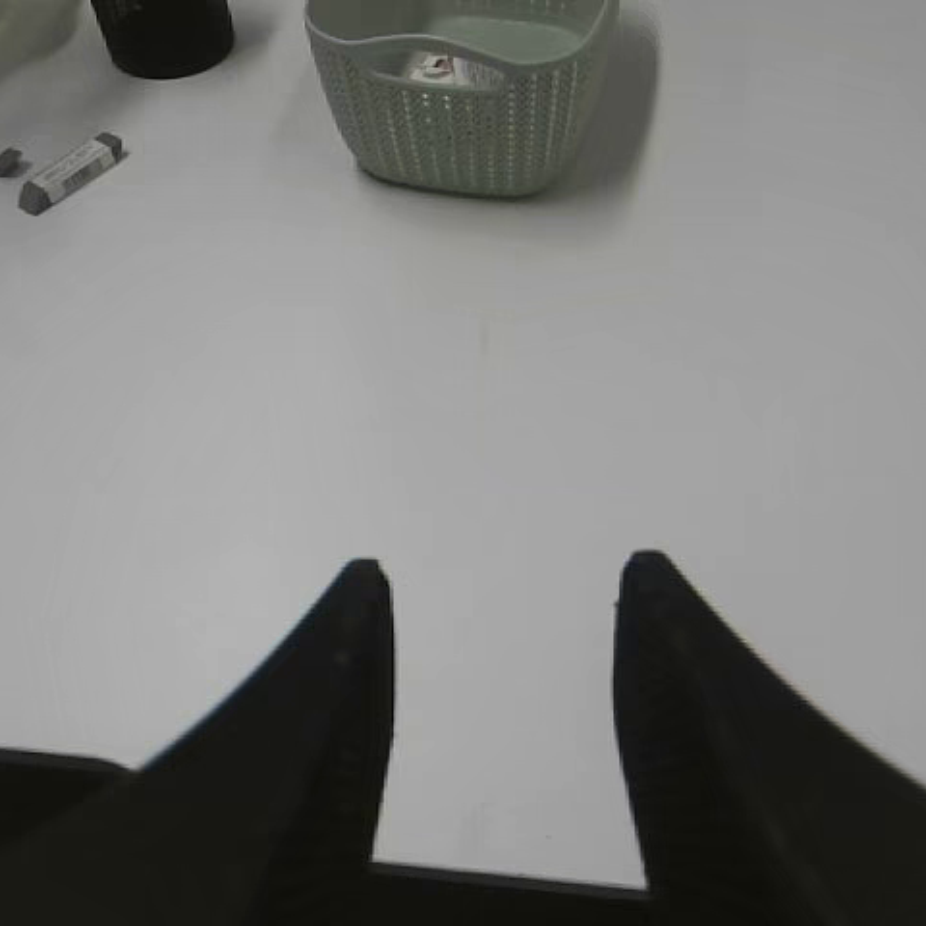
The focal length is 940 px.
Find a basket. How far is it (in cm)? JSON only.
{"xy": [460, 116], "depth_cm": 46.2}
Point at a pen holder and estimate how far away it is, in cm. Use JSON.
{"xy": [161, 29], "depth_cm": 56.0}
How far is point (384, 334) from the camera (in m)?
0.452
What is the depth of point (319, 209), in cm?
50.7
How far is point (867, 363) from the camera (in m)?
0.441
